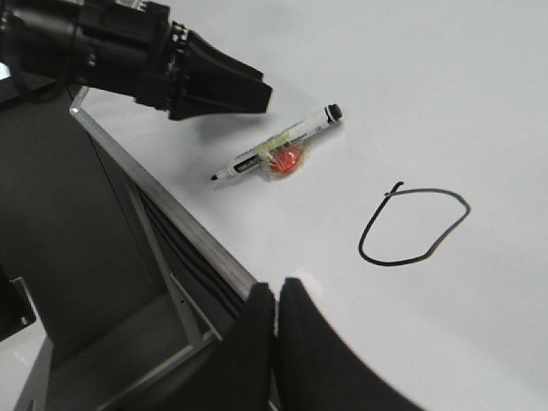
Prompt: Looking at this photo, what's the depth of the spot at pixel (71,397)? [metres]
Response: Roughly 1.248 m

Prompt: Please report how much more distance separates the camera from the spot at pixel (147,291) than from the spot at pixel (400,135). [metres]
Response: Roughly 1.035 m

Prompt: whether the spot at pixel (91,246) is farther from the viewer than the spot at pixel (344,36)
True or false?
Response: True

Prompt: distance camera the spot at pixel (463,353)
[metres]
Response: Roughly 0.276 m

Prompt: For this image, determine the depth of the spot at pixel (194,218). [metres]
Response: Roughly 0.446 m

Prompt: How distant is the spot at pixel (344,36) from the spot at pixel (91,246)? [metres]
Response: Roughly 0.986 m

